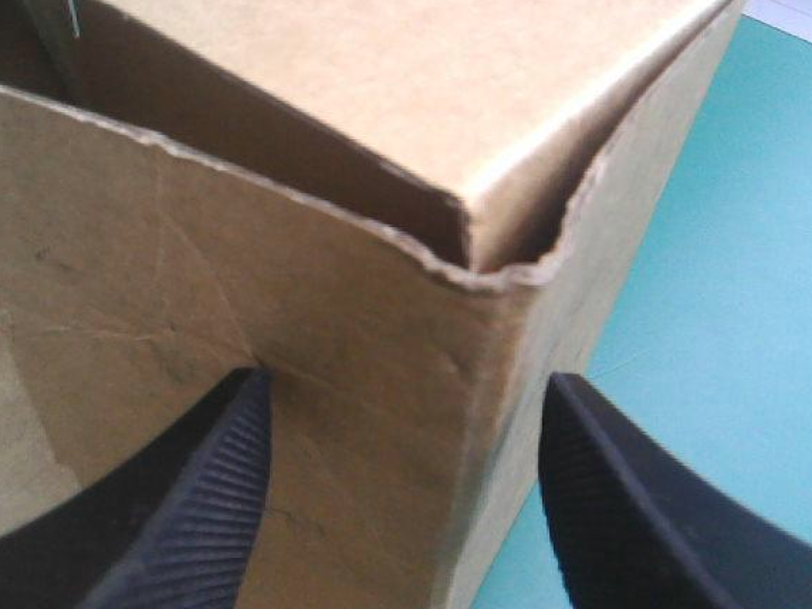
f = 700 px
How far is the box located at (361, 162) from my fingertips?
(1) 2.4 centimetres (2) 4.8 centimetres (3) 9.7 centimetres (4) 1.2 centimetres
(2)
